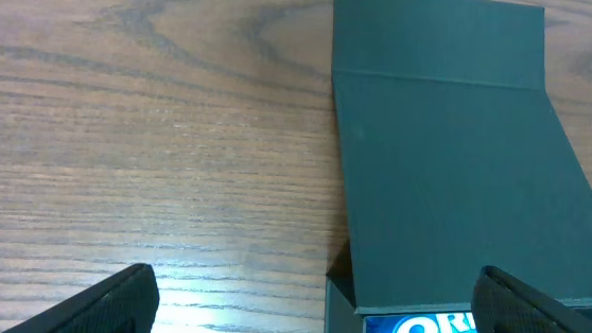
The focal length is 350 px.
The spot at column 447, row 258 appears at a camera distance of 0.212 m.
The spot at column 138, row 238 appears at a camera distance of 0.257 m.
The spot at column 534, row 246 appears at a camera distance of 0.224 m.
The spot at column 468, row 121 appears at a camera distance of 0.270 m.
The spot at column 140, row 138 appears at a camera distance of 0.260 m.
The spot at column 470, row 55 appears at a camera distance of 0.294 m.
